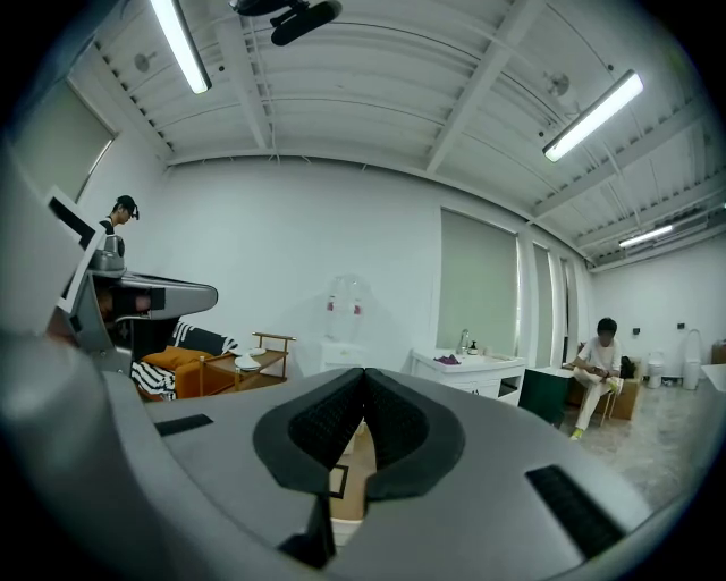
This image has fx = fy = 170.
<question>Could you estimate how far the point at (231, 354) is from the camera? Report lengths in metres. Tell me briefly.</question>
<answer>Close to 0.95m.</answer>
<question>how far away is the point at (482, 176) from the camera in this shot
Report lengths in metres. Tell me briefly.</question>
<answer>Estimated at 1.66m.</answer>
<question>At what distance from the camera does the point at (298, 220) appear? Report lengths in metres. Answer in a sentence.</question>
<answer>The depth is 1.61m.</answer>
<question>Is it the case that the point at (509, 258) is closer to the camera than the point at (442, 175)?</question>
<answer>Nope.</answer>
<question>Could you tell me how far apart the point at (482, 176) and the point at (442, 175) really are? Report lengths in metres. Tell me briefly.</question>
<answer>Approximately 0.57m.</answer>
